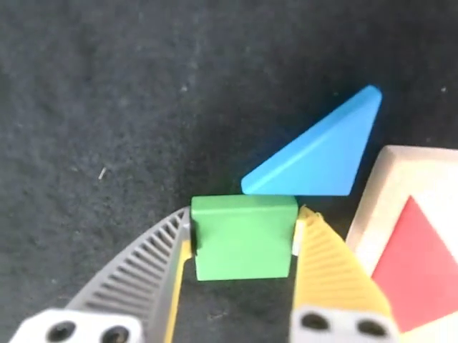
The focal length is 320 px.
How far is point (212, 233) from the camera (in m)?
0.117
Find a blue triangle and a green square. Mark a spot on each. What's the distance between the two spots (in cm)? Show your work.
Blue triangle: at (318, 164), depth ≈ 10.4 cm
Green square: at (244, 231), depth ≈ 11.6 cm
Difference in the image plane ≈ 3.3 cm
Depth difference = 11.6 − 10.4 = 1.2 cm
Total distance = √(difference in the image plane² + depth difference²) = √(3.3² + 1.2²) = 3.5 cm
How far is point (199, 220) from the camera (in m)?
0.115
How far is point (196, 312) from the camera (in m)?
0.143
